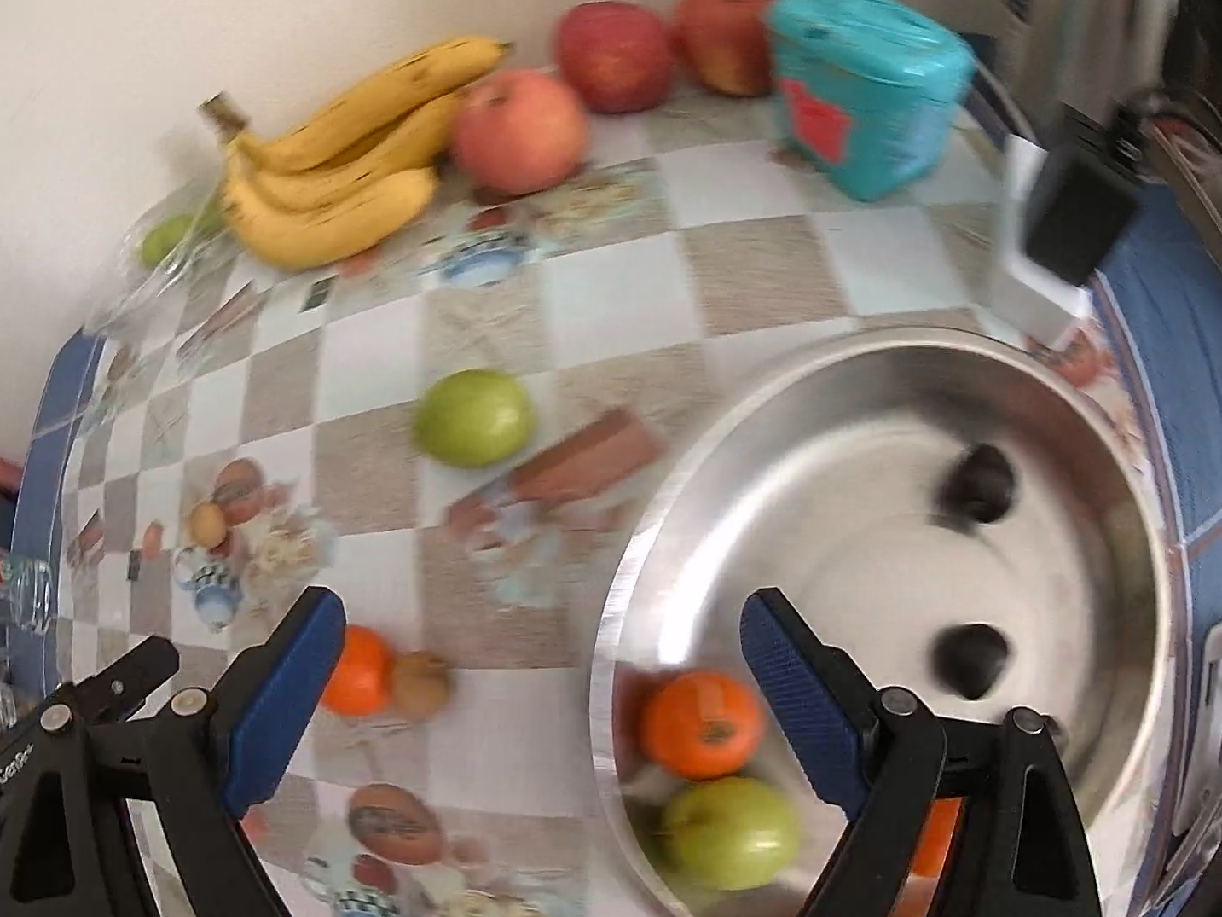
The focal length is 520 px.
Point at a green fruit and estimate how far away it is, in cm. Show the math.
Location: (477, 419)
Edges: (415, 417), (535, 417)
Size in the image = 535 − 415 = 120 px
Real size ≈ 4.7 cm
Depth = focal length × real size ÷ size in the image = 520 × 4.7 ÷ 120 = 20.4 cm
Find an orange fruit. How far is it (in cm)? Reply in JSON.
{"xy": [704, 722], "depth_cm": 13.3}
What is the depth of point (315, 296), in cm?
29.3
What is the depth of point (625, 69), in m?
0.227
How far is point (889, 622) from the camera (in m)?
0.148
